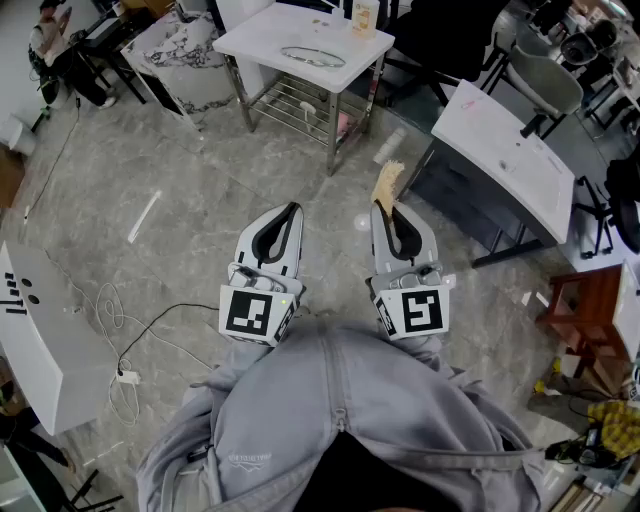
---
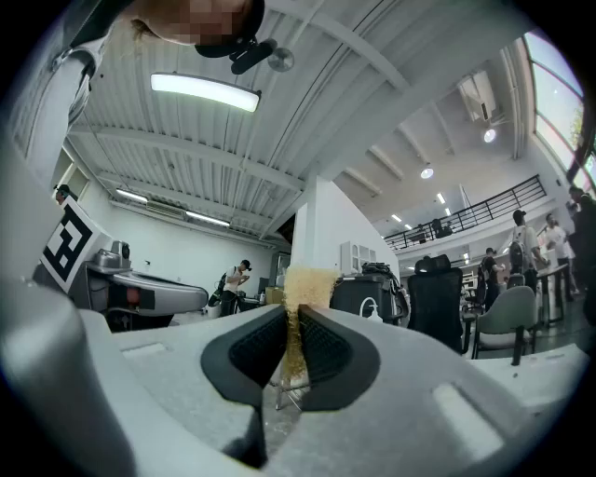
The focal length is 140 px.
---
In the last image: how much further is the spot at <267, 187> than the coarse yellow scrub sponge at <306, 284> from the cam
2.45 meters

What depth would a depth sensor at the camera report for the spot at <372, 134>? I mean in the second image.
1.16 meters

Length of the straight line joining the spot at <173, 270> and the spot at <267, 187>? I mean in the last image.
3.67 meters

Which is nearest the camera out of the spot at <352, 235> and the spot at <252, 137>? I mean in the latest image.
The spot at <252, 137>

